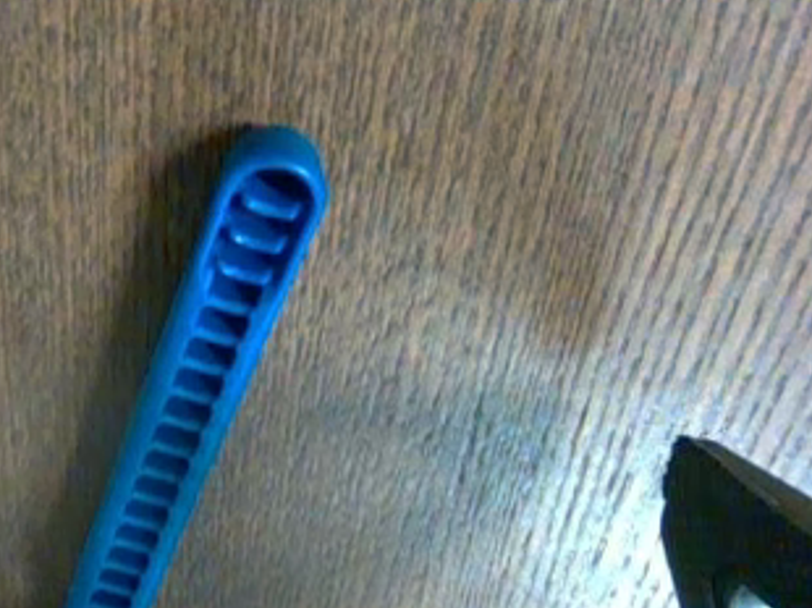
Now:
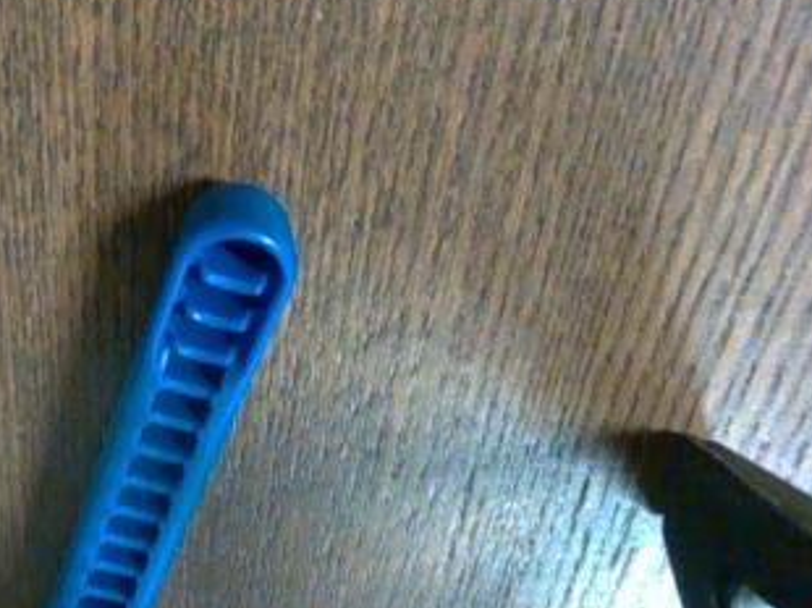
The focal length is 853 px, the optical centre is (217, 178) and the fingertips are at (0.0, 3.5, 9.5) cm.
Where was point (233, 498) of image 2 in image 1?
[265, 420]
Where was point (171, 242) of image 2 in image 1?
[214, 178]
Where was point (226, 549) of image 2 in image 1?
[256, 469]
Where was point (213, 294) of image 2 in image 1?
[253, 220]
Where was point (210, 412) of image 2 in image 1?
[248, 327]
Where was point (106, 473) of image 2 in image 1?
[154, 384]
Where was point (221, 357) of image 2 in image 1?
[259, 277]
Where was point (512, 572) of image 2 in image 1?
[516, 496]
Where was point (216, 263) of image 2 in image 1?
[256, 191]
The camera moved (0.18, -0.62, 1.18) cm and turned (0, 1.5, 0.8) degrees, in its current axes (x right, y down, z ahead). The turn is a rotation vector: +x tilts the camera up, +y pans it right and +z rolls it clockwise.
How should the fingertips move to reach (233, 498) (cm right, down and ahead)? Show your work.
Match in image 1: (265, 420)
Lens distortion: small
With the camera's turn undone = (265, 420) rotated by (0, -1.5, -0.8) degrees = (246, 419)
Parallax in y = 419 - 498 = -79 px
Pixels from centre = 419 - 178 = 241 px
Depth = (focal length * move down - pixels from centre * move ahead) / parallax = (853 * (-0.62) - 241 * 1.18) / (-79) = (-528.86 - 284.38) / (-79) = -813.24 / (-79) = 10.3 cm
Right of the camera = (x - centre x) * depth / focal length = (233 - 217) * 10.3 / 853 = 0.2 cm
Down from the camera = (y - centre y) * depth / focal length = (498 - 178) * 10.3 / 853 = 3.9 cm
Offset = (right, down, depth) - fingertips = (0.2, 3.9, 10.3) - (0.0, 3.5, 9.5) = (0.2, 0.4, 0.8) cm
Would closing now pinch that exact spot? maybe
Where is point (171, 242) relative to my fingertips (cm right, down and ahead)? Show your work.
Match in image 1: (214, 178)
Lens distortion: small
With the camera's turn undone = (214, 178) rotated by (0, -1.5, -0.8) degrees = (192, 178)
Parallax in y = 178 - 242 = -64 px
Pixels from centre = 178 - 178 = 0 px
Depth = (focal length * move down - pixels from centre * move ahead) / parallax = (853 * (-0.62) - 0 * 1.18) / (-64) = (-528.86 - 0) / (-64) = -528.86 / (-64) = 8.3 cm
Right of the camera = (x - centre x) * depth / focal length = (171 - 217) * 8.3 / 853 = -0.4 cm
Down from the camera = (y - centre y) * depth / focal length = (242 - 178) * 8.3 / 853 = 0.6 cm
Offset = (right, down, depth) - fingertips = (-0.4, 0.6, 8.3) - (0.0, 3.5, 9.5) = (-0.4, -2.9, -1.2) cm
Would closing now pinch that exact spot? no
